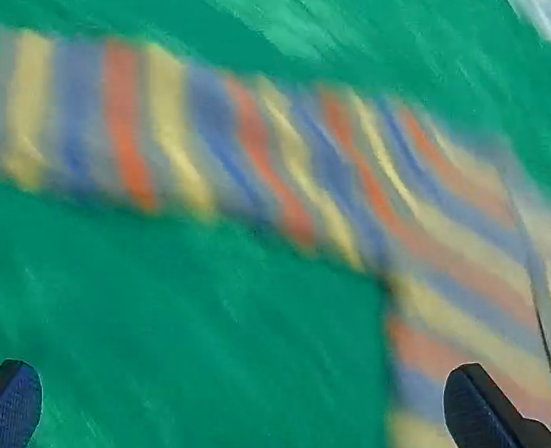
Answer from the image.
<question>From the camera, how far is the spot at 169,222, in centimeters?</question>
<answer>23.0 cm</answer>
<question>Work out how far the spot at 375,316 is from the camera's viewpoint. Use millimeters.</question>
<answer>265 mm</answer>
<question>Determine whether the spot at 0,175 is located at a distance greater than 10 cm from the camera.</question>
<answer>yes</answer>
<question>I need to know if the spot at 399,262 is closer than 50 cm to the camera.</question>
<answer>yes</answer>
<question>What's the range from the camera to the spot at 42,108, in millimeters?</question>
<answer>223 mm</answer>
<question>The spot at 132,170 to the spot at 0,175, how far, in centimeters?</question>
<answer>6.4 cm</answer>
